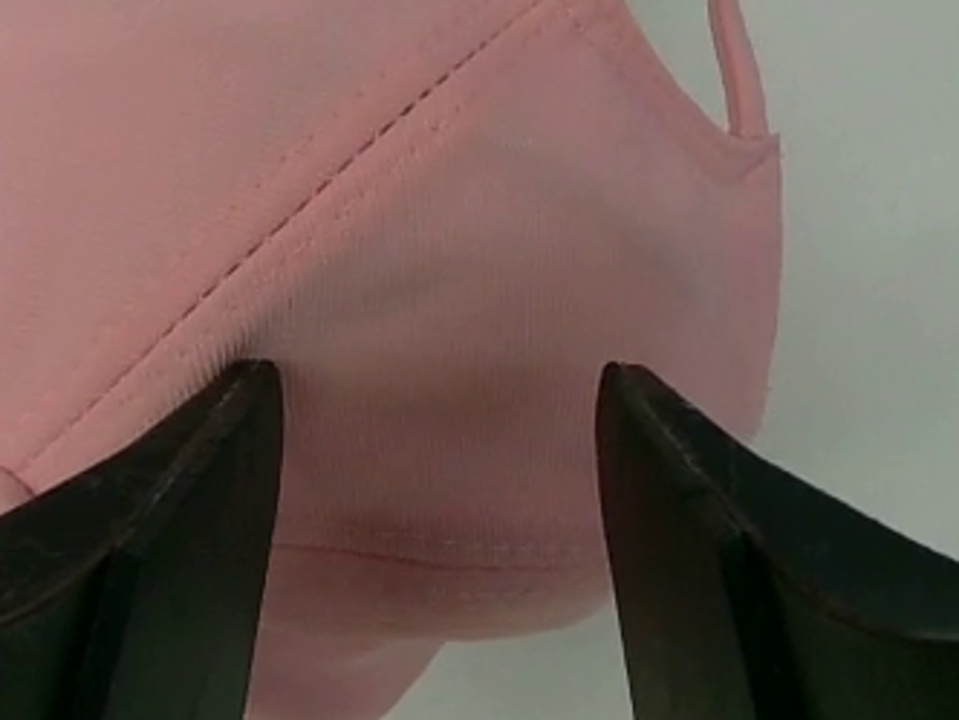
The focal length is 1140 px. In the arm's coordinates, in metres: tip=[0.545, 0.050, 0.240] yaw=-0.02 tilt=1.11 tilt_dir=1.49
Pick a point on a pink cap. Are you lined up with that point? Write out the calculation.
Pink cap: pixel (281, 82)
Where the gripper would land if lowered straight down: (416, 367)
Error right in the image ~ -0.019 m
Error up in the image ~ 0.035 m
Image right, in the arm's axes = (cos(yaw), sin(yaw)) = (cos(-0.02), sin(-0.02)) = (1.000, -0.020)
Image up, in the arm's axes = (-sin(yaw), cos(yaw)) = (0.020, 1.000)
Move = error right * image right + error up * image up = -0.019 * (1.000, -0.020) + 0.035 * (0.020, 1.000) = (-0.018, 0.035) m
Goal = tip + move = (0.545, 0.050) + (-0.018, 0.035) = (0.527, 0.085) m
Distance to move = sqrt((-0.018)**2 + 0.035**2) = 0.039 m
Lined up (within 0.02 m)? 0.039 >= 0.02, so no
